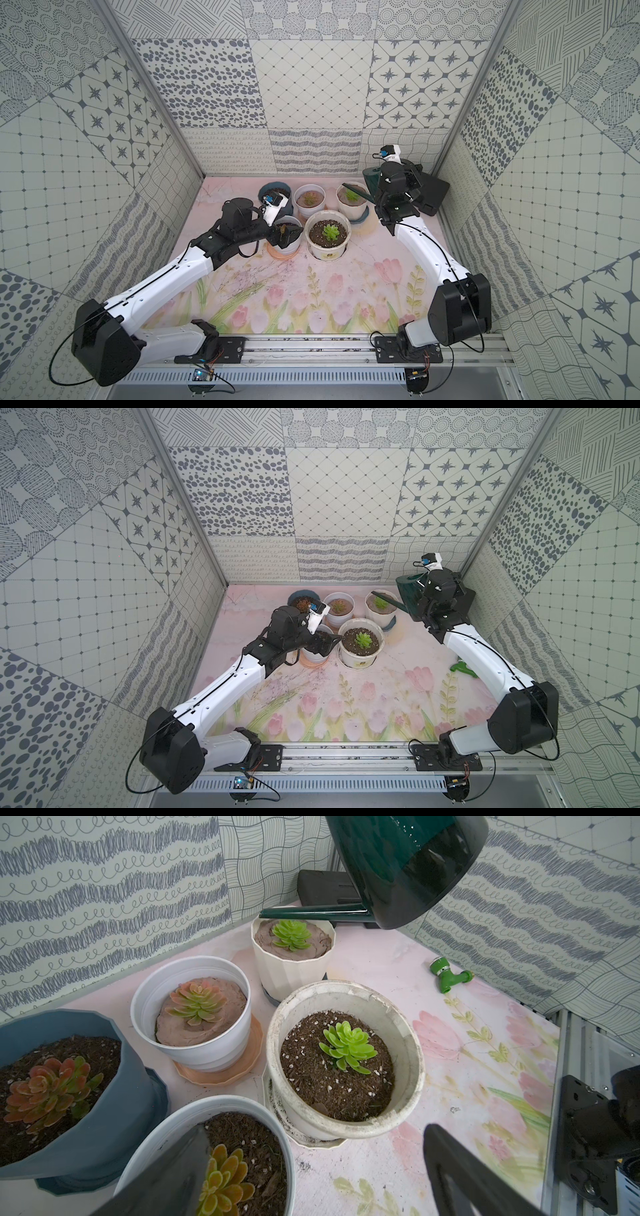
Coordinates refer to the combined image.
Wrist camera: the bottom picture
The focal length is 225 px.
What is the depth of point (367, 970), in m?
0.523
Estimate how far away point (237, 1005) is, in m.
0.298
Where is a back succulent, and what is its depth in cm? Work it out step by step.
Pixel: (291, 934)
Edges: (272, 933), (309, 938)
Size in the image = sqrt((309 - 272)^2 + (938 - 933)^2) = 37 px
Actual size: about 5.9 cm
Depth = focal length * actual size / size in the image = 225 * 5.9 / 37 = 35.9 cm
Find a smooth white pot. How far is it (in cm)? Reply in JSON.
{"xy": [194, 1051], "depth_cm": 23.4}
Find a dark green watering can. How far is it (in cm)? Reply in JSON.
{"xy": [397, 861], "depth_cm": 25.6}
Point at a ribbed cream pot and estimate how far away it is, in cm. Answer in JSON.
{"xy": [291, 972], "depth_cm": 33.1}
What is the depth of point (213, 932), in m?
0.544
